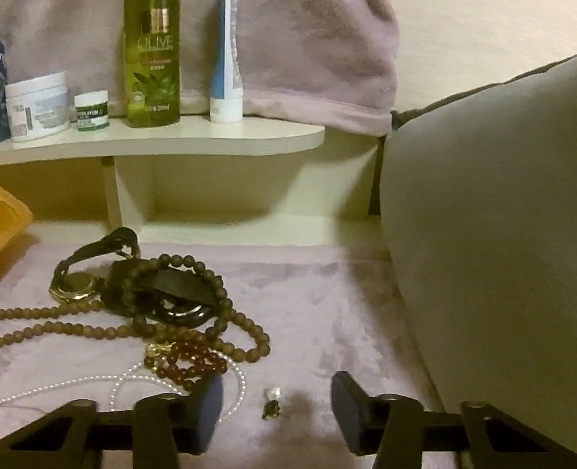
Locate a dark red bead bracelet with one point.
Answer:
(193, 361)

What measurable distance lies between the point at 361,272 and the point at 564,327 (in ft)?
0.645

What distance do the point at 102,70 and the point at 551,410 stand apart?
41.8cm

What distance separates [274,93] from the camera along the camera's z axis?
33.8 centimetres

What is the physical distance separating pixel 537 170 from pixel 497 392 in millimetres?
101

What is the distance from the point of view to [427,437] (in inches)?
2.98

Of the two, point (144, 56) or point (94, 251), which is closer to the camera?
point (94, 251)

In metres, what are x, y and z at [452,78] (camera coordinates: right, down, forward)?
(0.170, -0.167, 0.364)

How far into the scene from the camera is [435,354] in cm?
20.5

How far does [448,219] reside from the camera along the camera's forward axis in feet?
0.691

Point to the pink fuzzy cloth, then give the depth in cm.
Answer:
[329,301], 27.6 cm

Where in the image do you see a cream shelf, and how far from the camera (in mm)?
(224,135), 283 mm

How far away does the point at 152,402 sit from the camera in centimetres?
8.3

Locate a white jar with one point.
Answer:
[38, 107]

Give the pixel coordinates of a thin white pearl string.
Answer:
(120, 379)

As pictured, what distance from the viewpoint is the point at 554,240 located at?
5.32 inches

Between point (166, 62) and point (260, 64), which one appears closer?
point (166, 62)

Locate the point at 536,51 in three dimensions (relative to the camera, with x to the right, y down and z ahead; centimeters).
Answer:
(28.4, -22.2, 35.2)

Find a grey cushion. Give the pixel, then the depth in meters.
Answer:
[539,238], 0.142 meters

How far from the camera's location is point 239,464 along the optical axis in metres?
0.159

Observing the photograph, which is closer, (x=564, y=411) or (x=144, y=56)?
(x=564, y=411)

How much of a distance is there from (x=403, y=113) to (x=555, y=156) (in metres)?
0.222

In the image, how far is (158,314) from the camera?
23.2 centimetres
